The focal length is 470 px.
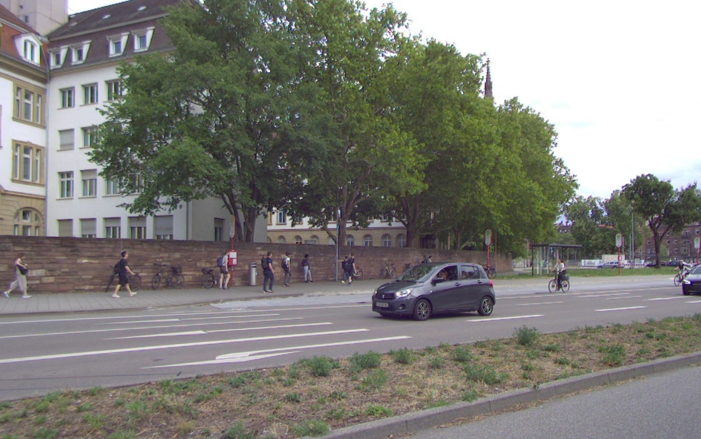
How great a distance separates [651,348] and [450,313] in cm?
630

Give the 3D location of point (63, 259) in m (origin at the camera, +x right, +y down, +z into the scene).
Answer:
(-11.92, 1.56, 18.97)

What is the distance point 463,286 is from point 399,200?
2928 cm

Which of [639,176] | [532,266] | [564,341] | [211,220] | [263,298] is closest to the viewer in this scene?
[564,341]

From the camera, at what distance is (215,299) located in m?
17.6

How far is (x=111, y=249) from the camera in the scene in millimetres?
20304

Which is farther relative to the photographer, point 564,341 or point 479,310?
point 479,310

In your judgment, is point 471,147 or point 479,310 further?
point 471,147

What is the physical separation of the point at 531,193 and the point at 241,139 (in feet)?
81.2

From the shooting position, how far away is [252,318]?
38.0 ft

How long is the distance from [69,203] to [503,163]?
32.3m

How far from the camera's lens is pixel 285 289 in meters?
21.1

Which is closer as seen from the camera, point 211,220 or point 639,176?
point 211,220

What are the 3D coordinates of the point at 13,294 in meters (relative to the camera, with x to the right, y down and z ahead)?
(-12.33, 2.60, 16.59)

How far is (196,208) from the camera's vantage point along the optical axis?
3188 centimetres

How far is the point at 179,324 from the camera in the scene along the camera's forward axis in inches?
402

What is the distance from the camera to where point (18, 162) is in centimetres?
3397

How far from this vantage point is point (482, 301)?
13508 millimetres

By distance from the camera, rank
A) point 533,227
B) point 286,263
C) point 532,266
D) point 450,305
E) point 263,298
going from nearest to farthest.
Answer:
point 450,305 < point 263,298 < point 286,263 < point 532,266 < point 533,227

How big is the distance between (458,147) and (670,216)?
42.6m

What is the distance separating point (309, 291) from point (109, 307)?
908 centimetres

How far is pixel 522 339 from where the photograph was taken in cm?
741

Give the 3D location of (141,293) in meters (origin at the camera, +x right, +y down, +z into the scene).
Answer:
(-8.09, 2.74, 17.77)
